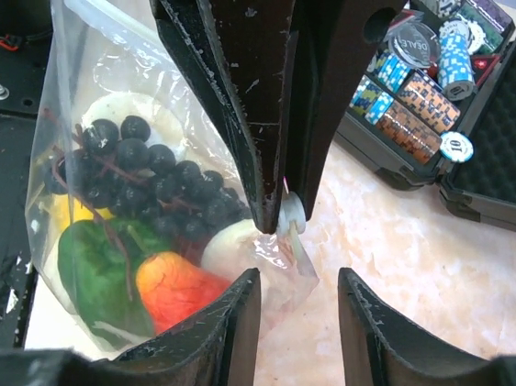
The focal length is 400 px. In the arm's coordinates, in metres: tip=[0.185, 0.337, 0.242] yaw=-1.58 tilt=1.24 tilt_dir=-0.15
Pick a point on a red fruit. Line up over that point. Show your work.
Red fruit: at (173, 285)
Spot straight below the gripper: (207, 327)
Gap right in the picture ≈ -0.040 m
Gap up in the picture ≈ 0.011 m
Picture right, in the arm's axes = (cos(yaw), sin(yaw)) = (cos(-1.58), sin(-1.58)) = (-0.009, -1.000)
Picture up, in the arm's axes = (-sin(yaw), cos(yaw)) = (1.000, -0.009)
Move = gap right * picture right + gap up * picture up = -0.040 * (-0.009, -1.000) + 0.011 * (1.000, -0.009) = (0.011, 0.040) m
Target = tip + move = (0.185, 0.337) + (0.011, 0.040) = (0.196, 0.377) m
Distance to move = sqrt(0.011^2 + 0.040^2) = 0.041 m
Already lined up (within 0.02 m)? 0.041 >= 0.02, so no
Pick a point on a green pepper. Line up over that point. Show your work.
Green pepper: at (100, 266)
Spot straight below the gripper: (207, 327)
Gap right in the picture ≈ -0.080 m
Gap up in the picture ≈ 0.023 m
Picture right, in the arm's axes = (cos(yaw), sin(yaw)) = (cos(-1.58), sin(-1.58)) = (-0.009, -1.000)
Picture up, in the arm's axes = (-sin(yaw), cos(yaw)) = (1.000, -0.009)
Move = gap right * picture right + gap up * picture up = -0.080 * (-0.009, -1.000) + 0.023 * (1.000, -0.009) = (0.024, 0.080) m
Target = tip + move = (0.185, 0.337) + (0.024, 0.080) = (0.209, 0.417) m
Distance to move = sqrt(0.024^2 + 0.080^2) = 0.084 m
Already lined up (within 0.02 m)? 0.084 >= 0.02, so no
